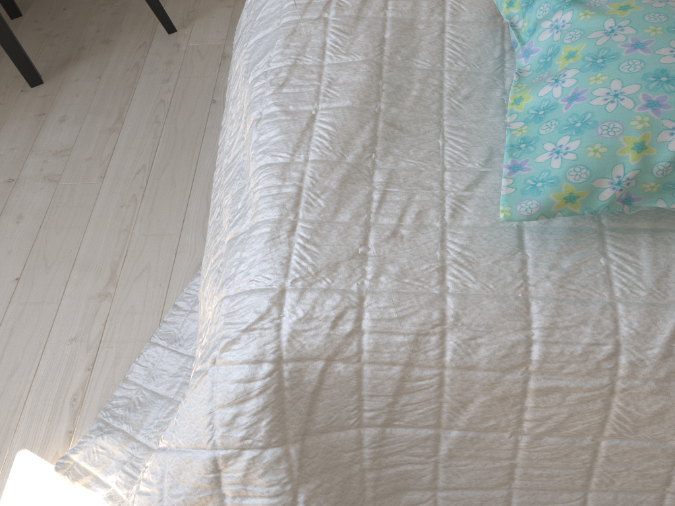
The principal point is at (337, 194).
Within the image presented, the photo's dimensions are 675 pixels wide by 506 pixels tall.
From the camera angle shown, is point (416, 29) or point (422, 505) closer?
point (422, 505)

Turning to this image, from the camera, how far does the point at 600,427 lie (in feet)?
1.91

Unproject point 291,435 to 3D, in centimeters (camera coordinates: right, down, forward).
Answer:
(-5, 24, 59)

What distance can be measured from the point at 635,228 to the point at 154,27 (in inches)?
59.8

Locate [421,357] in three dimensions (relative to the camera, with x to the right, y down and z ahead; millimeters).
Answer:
(82, 160, 570)

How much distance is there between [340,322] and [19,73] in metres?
1.50

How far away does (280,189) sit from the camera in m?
0.67

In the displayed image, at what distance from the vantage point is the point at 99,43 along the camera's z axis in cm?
172

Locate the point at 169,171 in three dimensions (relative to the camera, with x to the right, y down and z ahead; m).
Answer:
(-0.40, -0.05, 1.39)

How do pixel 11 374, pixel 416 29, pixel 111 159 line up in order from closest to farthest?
pixel 416 29 < pixel 11 374 < pixel 111 159

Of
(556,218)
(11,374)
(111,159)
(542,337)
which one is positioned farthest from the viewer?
(111,159)

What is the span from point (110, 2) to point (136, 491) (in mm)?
1575

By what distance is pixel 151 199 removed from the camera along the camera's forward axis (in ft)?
4.41

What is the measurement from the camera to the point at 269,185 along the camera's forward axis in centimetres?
68

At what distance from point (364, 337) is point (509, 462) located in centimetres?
21

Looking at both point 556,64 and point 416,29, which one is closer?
point 556,64

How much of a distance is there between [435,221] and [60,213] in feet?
3.38

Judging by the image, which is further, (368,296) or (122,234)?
(122,234)

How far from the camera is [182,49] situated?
1.66 metres

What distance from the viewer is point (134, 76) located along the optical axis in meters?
1.61

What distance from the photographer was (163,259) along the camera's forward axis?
1242 mm

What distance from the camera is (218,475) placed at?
1.95ft

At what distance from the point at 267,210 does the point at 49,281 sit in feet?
2.63
